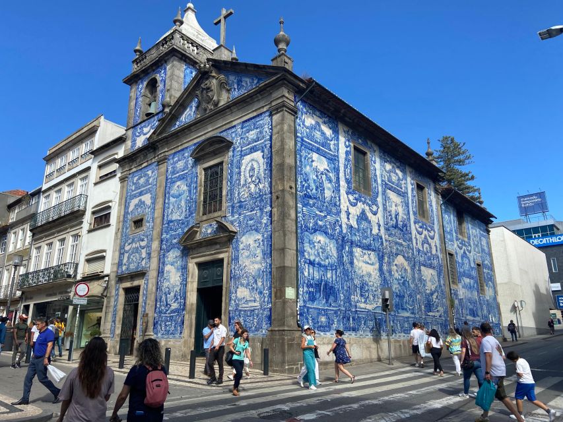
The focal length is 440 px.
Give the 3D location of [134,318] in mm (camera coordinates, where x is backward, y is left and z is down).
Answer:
(-18141, 6111, 4480)

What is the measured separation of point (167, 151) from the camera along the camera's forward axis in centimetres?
1880

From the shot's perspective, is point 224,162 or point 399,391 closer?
point 399,391

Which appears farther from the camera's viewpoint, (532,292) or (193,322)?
(532,292)

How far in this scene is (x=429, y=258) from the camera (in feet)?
68.9

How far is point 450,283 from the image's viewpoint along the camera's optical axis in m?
22.4

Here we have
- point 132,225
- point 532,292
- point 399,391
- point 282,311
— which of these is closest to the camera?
point 399,391

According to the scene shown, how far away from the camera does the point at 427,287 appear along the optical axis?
20.1 metres

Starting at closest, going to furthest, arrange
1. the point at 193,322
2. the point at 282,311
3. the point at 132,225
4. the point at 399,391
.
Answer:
the point at 399,391
the point at 282,311
the point at 193,322
the point at 132,225

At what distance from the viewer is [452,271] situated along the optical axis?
922 inches

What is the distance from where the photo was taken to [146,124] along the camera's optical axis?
21.1 meters

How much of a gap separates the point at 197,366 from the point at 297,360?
11.5ft

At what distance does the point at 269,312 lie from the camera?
41.8 feet

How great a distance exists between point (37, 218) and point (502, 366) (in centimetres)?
2956

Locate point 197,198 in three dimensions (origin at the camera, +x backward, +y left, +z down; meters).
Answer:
(-16.45, 3.18, -0.46)

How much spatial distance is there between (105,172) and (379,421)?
2121cm

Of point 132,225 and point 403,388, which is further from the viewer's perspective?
point 132,225

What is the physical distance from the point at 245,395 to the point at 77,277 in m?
17.0

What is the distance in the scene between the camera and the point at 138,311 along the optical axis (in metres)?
17.9

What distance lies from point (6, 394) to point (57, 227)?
19.4 metres

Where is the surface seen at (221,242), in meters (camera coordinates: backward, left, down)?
(-14.92, 2.05, 1.09)

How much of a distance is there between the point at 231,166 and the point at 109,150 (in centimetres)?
1120

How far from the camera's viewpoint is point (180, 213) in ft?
55.9
